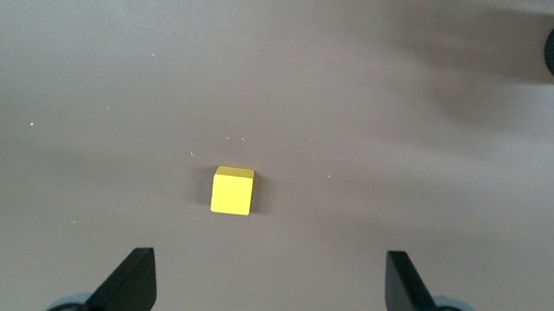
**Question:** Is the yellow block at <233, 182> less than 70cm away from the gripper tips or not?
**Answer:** yes

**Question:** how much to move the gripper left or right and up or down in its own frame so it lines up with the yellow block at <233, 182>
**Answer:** left: 7.0cm / down: 5.9cm

